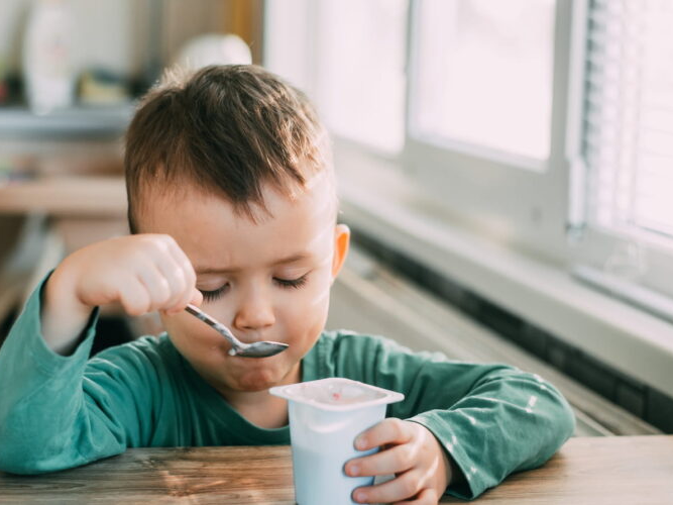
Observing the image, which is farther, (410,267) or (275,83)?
(410,267)

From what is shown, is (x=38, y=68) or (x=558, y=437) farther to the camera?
(x=38, y=68)

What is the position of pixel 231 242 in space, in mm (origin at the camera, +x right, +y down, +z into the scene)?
(-92, -8, 912)

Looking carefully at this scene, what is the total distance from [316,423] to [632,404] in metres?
0.65

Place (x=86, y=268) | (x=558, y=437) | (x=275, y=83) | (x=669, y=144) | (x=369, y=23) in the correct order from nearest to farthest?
(x=86, y=268) < (x=558, y=437) < (x=275, y=83) < (x=669, y=144) < (x=369, y=23)

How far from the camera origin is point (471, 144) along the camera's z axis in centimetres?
204

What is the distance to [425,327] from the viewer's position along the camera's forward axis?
1.64 metres

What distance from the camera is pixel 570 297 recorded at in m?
1.38

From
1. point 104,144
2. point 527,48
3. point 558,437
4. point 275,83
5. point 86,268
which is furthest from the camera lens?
point 104,144

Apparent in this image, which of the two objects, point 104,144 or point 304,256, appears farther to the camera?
point 104,144

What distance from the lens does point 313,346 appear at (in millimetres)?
1146

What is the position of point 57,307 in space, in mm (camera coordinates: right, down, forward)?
(-206, 41, 768)

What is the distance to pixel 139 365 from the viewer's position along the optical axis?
41.6 inches

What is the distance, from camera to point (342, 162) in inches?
118

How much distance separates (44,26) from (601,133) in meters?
3.06

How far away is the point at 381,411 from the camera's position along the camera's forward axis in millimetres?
724

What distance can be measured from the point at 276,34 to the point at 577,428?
264 cm

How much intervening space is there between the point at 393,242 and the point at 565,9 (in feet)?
2.23

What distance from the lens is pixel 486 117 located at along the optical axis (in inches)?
78.4

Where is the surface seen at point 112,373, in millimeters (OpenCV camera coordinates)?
(-218, 117, 1016)

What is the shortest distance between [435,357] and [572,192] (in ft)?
1.79

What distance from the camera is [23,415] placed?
786mm

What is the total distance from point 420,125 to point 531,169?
2.01ft
